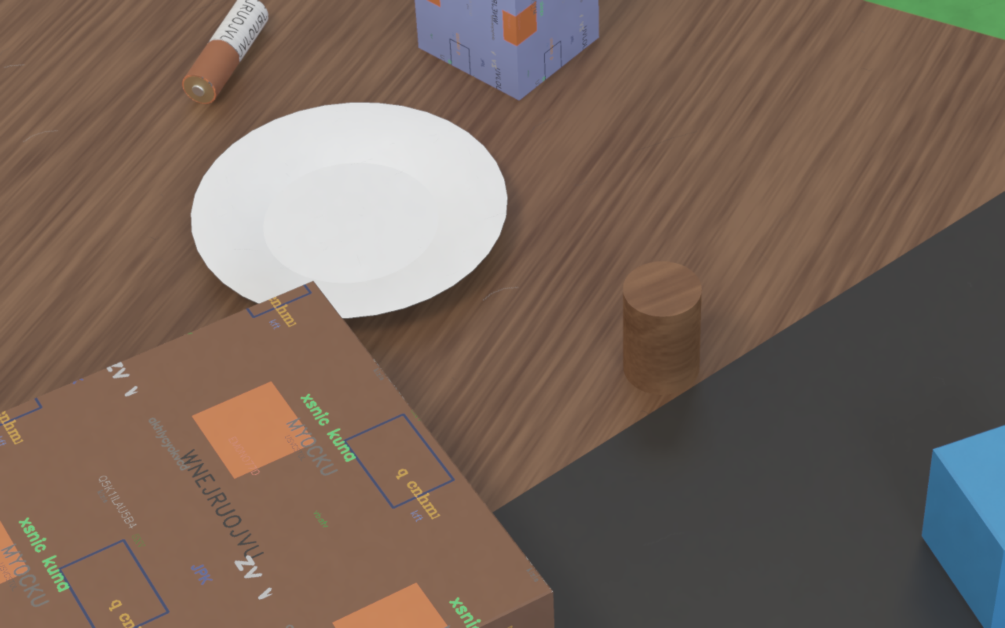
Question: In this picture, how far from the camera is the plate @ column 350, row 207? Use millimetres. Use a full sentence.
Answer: From the viewpoint of this photo, the plate @ column 350, row 207 is 1157mm away.

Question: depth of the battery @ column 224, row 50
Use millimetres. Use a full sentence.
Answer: The battery @ column 224, row 50 sits 1222mm from the camera.

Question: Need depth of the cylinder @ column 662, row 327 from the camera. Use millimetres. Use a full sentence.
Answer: The cylinder @ column 662, row 327 is at a depth of 1042mm.

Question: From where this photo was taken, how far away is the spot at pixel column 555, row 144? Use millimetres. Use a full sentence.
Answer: From where the picture was taken, the spot at pixel column 555, row 144 is about 1190mm away.

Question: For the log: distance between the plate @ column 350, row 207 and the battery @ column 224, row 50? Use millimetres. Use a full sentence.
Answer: Measured point to point, the plate @ column 350, row 207 and the battery @ column 224, row 50 are 123mm apart.

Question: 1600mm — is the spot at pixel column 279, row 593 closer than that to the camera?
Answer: yes

